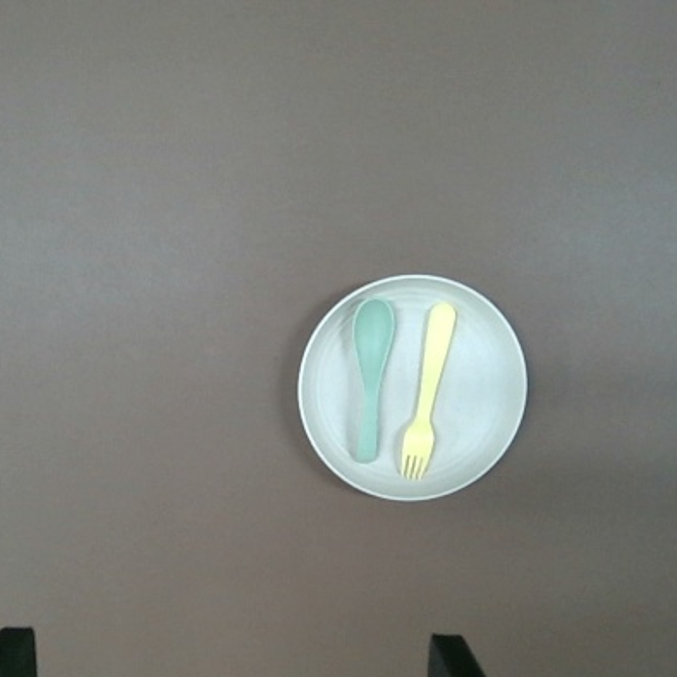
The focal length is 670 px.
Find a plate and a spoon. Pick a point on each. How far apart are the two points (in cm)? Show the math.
Plate: pixel (481, 394), depth ≈ 60.0 cm
Spoon: pixel (375, 322), depth ≈ 58.7 cm
Gap in the image plane ≈ 11.7 cm
Depth gap = 60.0 − 58.7 = 1.3 cm
Straight-line distance = √(gap in the image plane² + depth gap²) = √(11.7² + 1.3²) = 11.8 cm
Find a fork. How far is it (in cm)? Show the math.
Location: (416, 451)
Edges: (411, 478), (446, 303)
Apparent size = √((446 − 411)² + (478 − 303)²) = 178 px
Physical size ≈ 16.0 cm
Depth = focal length × physical size / apparent size = 670 × 16.0 / 178 = 60.2 cm
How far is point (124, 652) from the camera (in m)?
0.651
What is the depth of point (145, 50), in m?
0.563
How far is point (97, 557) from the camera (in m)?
0.637
